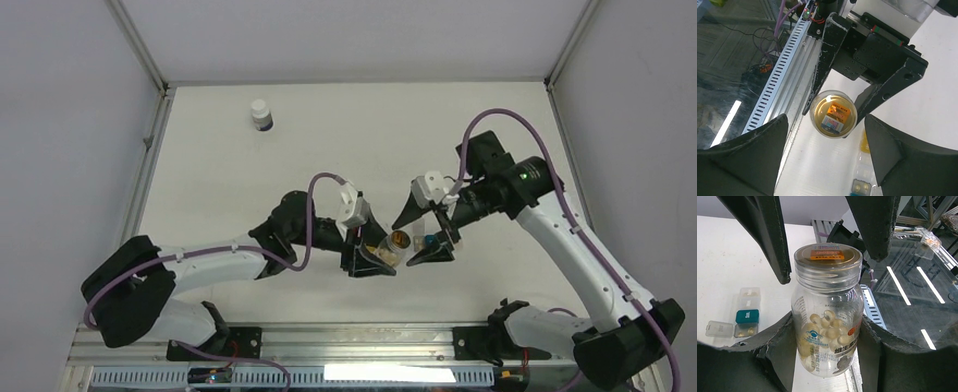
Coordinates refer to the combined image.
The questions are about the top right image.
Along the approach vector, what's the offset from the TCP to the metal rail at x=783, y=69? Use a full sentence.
Projected onto the approach axis, the distance from the fingertips to the metal rail at x=783, y=69 comes to 266 mm.

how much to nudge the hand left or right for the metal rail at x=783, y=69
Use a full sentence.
Compared with the fingertips, the metal rail at x=783, y=69 sits off to the side by 125 mm to the left.

